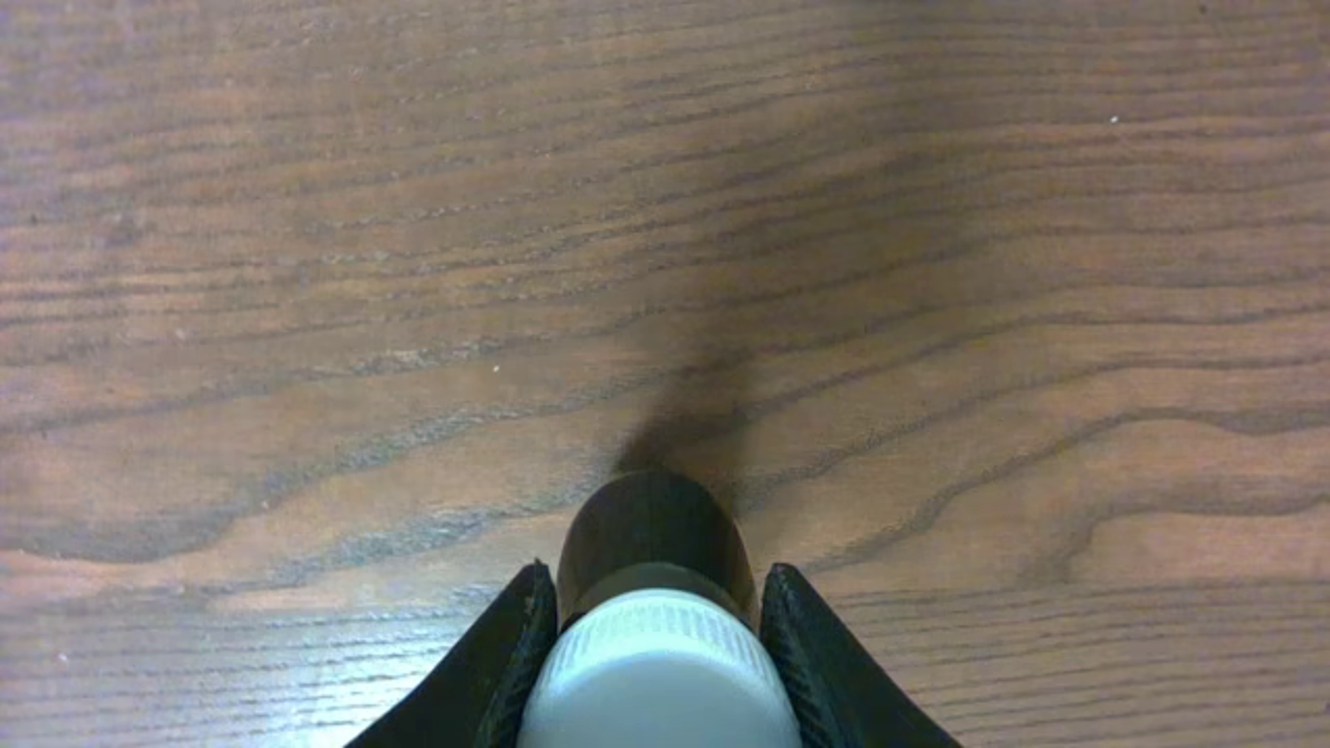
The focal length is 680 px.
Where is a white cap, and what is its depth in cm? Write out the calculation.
Pixel: (657, 676)
Opposite edges: (543, 668), (774, 668)
Apparent size = 774 - 543 = 231 px
True size ≈ 2.4 cm
Depth = focal length * true size / apparent size = 680 * 2.4 / 231 = 7.1 cm
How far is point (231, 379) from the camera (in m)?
0.18
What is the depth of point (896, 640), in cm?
17.3
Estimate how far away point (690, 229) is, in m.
0.18
